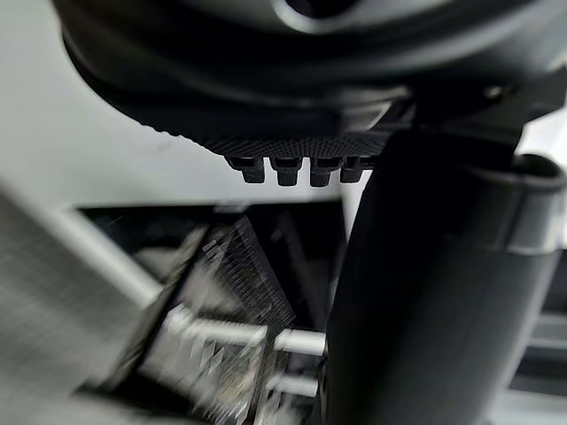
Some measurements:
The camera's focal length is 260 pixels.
**Is pixel <536, 272> in front of pixel <106, 263>, as seen from the camera? Answer yes or no.**
Yes

**Which is the closer of the two, pixel <360, 54> or pixel <86, 244>?**
Pixel <360, 54>

**For this image, determine the depth of pixel <135, 267>.**
75.6 cm

